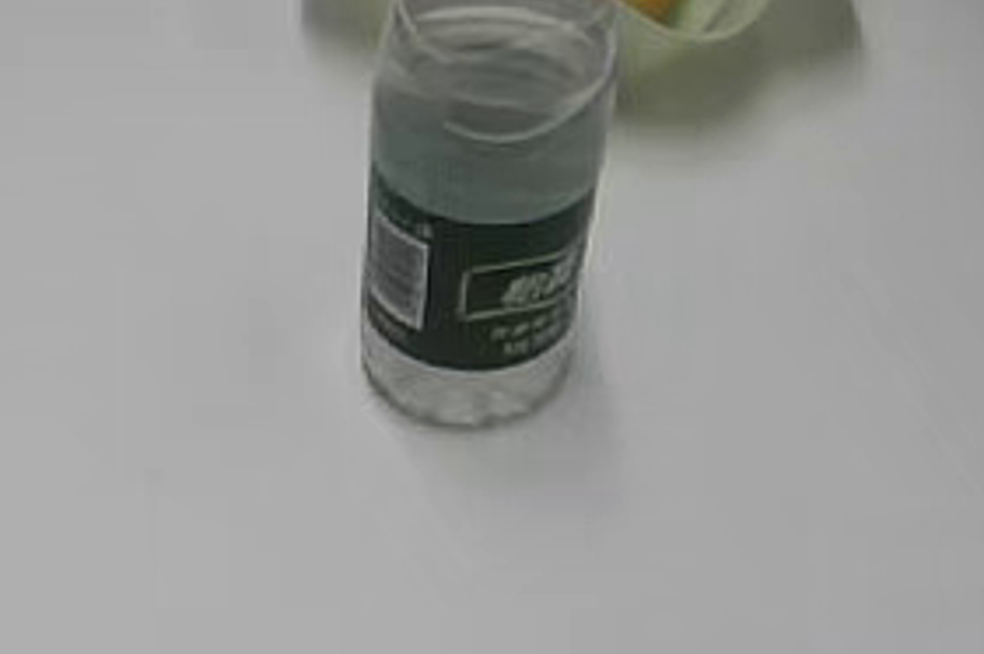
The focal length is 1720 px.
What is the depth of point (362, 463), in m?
0.458
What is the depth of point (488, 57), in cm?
38.6
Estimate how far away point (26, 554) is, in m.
0.434
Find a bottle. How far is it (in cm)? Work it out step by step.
Location: (492, 166)
Edges: (376, 84), (612, 115)
Size in pixels = √((612 − 376)² + (115 − 84)²) = 238 px
Actual size ≈ 5.6 cm
Depth = focal length × actual size / size in pixels = 1720 × 5.6 / 238 = 40.5 cm
